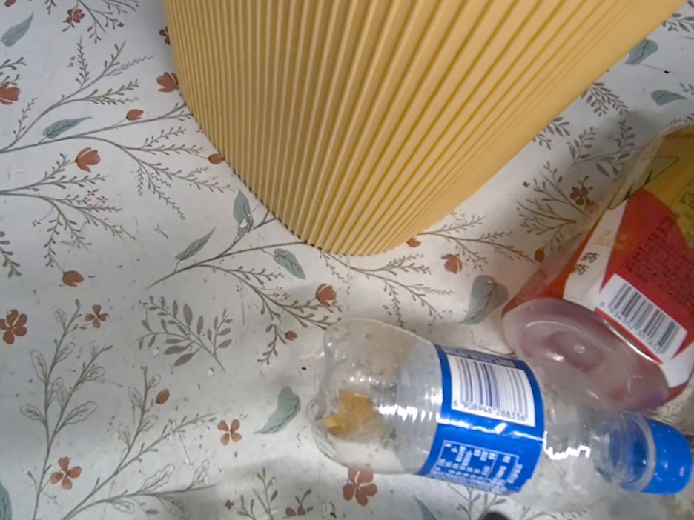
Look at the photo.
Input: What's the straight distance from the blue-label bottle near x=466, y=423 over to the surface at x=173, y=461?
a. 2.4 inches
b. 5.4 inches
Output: b.
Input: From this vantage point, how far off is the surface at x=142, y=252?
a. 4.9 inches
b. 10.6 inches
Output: b.
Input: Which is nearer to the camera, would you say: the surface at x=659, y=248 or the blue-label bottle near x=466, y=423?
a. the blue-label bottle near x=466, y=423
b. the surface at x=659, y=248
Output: a.
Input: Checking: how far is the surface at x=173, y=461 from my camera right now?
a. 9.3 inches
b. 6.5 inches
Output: a.
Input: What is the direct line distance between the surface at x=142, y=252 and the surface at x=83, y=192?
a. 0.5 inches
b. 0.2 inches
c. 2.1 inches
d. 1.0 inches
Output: c.
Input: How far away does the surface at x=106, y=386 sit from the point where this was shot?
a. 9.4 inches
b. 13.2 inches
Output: a.
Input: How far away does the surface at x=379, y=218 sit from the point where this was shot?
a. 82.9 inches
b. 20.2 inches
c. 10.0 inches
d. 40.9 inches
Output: c.
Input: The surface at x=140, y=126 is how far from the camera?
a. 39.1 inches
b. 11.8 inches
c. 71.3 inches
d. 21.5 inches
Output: b.
